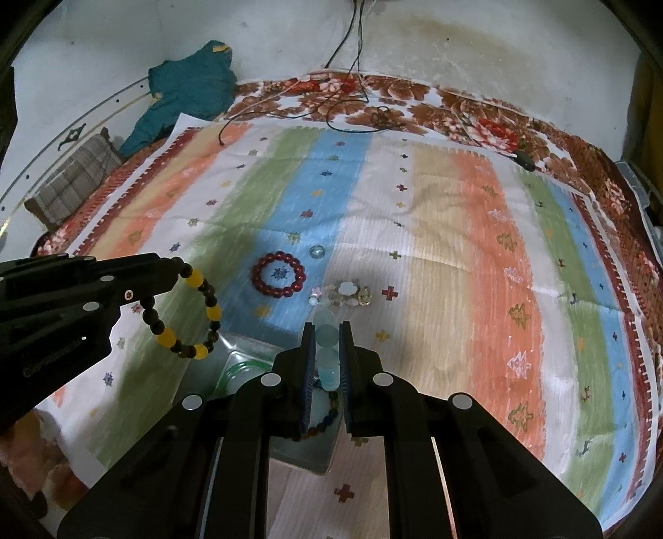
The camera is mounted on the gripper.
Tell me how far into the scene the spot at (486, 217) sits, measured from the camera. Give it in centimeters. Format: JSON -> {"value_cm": 37.9}
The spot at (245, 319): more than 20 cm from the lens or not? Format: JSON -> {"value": true}
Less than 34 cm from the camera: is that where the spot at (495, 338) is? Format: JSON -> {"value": true}
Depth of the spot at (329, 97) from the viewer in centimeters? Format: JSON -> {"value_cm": 69.5}
